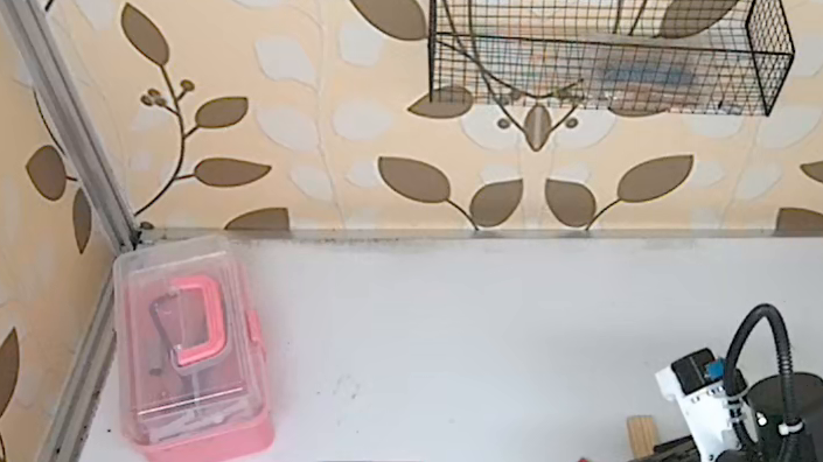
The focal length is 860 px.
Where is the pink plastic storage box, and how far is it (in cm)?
(192, 343), 96.0 cm
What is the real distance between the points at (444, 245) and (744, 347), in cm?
61.9
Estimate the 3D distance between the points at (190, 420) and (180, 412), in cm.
1.4
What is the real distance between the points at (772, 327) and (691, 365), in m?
0.12
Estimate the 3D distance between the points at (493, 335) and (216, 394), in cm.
30.6
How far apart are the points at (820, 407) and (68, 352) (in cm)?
95.3
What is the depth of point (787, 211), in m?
1.24
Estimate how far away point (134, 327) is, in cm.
101.1
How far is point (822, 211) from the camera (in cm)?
124.2
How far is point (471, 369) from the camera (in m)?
0.91
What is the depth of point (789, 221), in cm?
125.4
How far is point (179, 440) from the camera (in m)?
0.95
